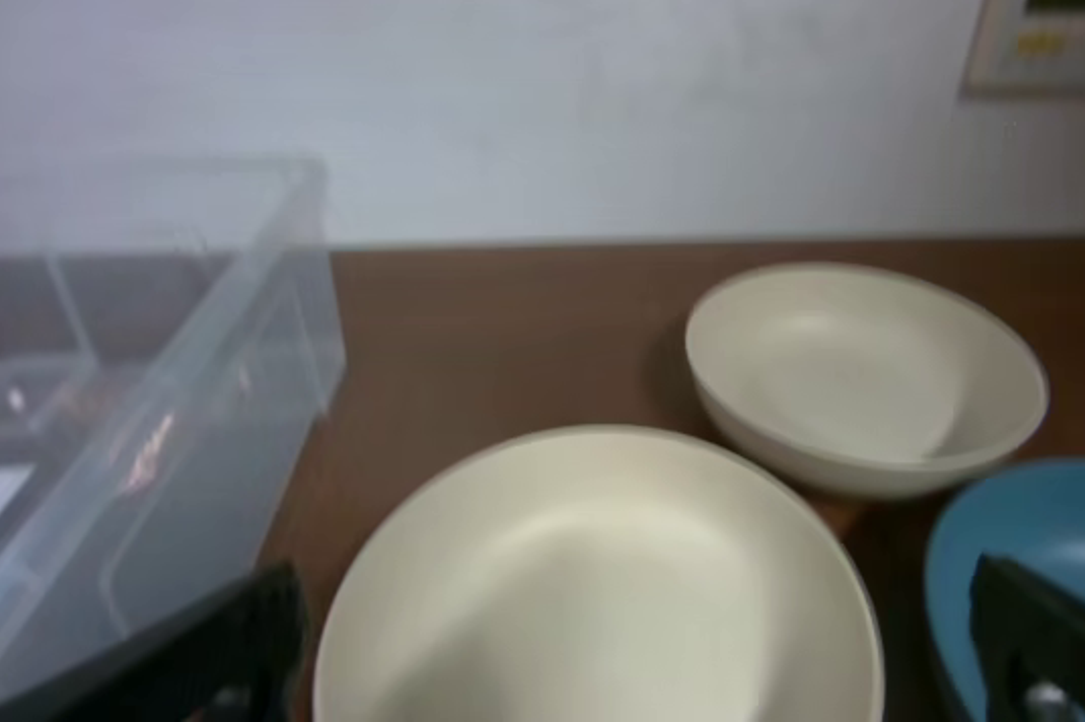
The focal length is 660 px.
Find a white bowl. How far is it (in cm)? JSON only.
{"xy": [603, 581], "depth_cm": 30.7}
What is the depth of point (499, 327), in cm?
49.2
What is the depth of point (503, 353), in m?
0.46
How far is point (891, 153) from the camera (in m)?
0.59
